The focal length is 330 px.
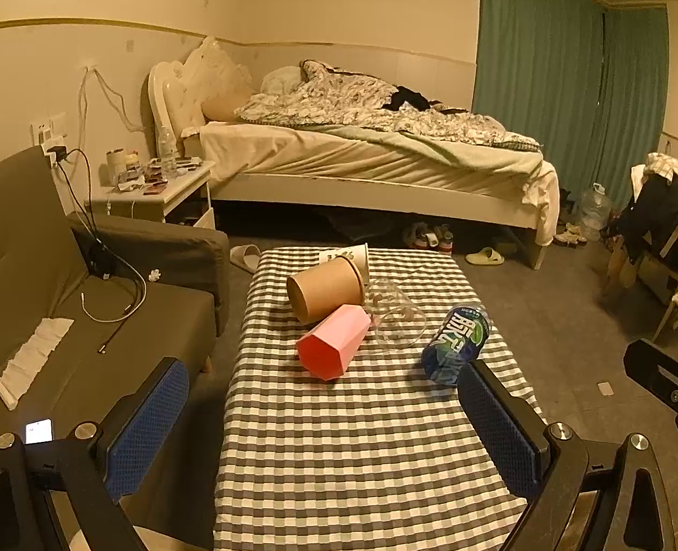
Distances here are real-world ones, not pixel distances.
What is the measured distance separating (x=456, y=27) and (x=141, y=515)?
341.5cm

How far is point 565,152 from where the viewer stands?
2.661 m

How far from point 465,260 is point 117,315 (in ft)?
5.234

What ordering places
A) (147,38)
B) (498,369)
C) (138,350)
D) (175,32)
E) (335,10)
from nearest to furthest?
1. (498,369)
2. (138,350)
3. (147,38)
4. (175,32)
5. (335,10)

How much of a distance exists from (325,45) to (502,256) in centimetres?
217.7

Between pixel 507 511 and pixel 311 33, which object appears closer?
pixel 507 511

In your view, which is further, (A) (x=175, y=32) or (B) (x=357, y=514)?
(A) (x=175, y=32)

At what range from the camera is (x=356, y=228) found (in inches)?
72.53

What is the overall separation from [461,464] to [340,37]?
294.8 centimetres

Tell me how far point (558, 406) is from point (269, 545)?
111.7cm

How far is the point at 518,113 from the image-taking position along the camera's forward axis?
254.3 centimetres

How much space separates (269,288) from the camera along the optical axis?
534mm

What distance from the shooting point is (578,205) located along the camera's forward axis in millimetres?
2340

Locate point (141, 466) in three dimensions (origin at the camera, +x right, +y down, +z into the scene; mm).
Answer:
(-55, 55, 69)

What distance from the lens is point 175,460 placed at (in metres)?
0.665

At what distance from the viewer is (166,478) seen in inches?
24.34

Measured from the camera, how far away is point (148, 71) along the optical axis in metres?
1.155

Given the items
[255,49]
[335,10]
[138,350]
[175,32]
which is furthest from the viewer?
[255,49]

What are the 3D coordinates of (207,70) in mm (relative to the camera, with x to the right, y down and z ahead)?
(-786, -1251, 1605)

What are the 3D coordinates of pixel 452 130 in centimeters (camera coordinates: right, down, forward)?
(56.1, -69.8, 142.6)

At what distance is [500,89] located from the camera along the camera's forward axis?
2440 millimetres

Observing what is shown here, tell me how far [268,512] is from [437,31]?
10.352 ft

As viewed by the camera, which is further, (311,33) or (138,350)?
(311,33)
